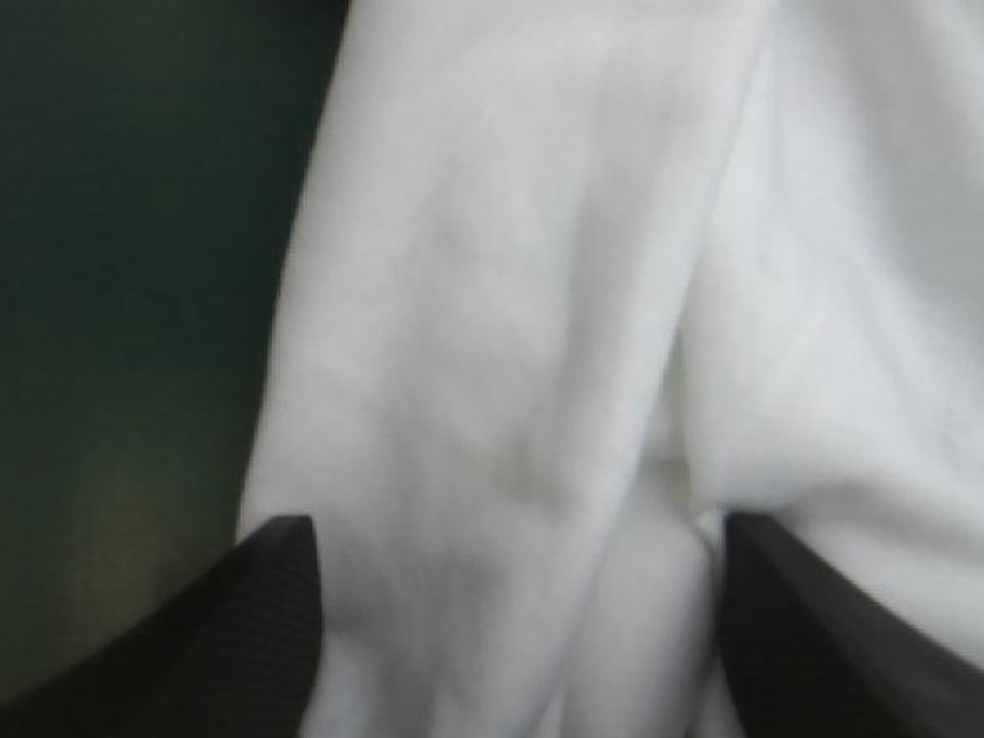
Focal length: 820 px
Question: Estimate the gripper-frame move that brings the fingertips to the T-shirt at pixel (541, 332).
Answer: right: 0.002 metres, up: 0.035 metres, forward: 0.006 metres

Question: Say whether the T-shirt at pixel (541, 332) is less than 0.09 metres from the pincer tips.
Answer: yes

